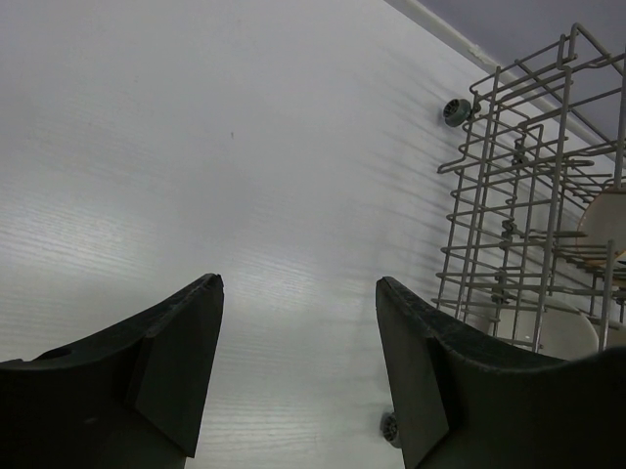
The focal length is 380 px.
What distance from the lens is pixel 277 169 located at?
0.376 meters

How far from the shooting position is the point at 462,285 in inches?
15.98

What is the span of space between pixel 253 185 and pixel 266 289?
9.9 centimetres

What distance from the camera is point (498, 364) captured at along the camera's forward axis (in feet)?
0.203

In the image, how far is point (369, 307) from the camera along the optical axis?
41.4 cm

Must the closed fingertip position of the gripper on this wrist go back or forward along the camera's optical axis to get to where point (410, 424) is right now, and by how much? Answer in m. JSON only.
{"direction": "back", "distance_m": 0.050}

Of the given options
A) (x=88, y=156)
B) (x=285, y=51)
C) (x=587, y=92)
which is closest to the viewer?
(x=88, y=156)

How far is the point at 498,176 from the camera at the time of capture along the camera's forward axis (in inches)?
20.71

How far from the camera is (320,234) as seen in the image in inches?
15.45

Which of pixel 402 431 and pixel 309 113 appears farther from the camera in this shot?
pixel 309 113

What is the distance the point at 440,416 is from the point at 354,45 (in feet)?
1.456

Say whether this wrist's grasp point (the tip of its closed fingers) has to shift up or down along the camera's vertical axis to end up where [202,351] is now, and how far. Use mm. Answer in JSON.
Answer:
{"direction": "down", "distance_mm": 20}

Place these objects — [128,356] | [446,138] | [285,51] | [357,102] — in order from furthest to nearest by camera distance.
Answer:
[446,138], [357,102], [285,51], [128,356]

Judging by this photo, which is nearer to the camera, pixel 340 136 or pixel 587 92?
pixel 340 136

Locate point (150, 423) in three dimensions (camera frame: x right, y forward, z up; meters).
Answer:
(-0.037, 0.085, -0.041)

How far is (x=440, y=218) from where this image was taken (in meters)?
0.476

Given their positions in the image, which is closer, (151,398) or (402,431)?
(151,398)

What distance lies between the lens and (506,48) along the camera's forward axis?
0.544 metres

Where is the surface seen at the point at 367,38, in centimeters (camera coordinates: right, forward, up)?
(6.0, 44.5, 23.6)

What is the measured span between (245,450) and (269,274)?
158mm

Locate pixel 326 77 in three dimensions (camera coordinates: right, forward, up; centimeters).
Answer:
(1.1, 41.3, 17.6)

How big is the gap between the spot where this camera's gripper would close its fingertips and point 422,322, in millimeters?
64

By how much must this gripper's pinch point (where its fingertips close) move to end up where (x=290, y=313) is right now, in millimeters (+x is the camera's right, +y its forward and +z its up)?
(-18, 220, -54)

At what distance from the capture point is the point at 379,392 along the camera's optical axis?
1.346 feet

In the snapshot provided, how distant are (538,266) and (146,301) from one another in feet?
1.660

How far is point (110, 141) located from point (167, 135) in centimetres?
4.6

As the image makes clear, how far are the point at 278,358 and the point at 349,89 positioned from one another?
29.6cm
